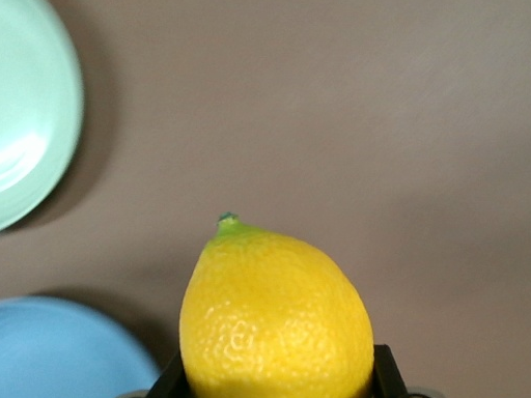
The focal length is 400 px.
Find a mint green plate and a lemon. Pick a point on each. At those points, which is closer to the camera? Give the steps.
Mint green plate: pixel (29, 72), depth ≈ 29.3 cm
Lemon: pixel (278, 338), depth ≈ 11.9 cm
Compare the depths: 11.9 < 29.3
Closer: lemon
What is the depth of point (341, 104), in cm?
30.5
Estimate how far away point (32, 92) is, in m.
0.295
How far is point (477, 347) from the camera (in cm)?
32.8
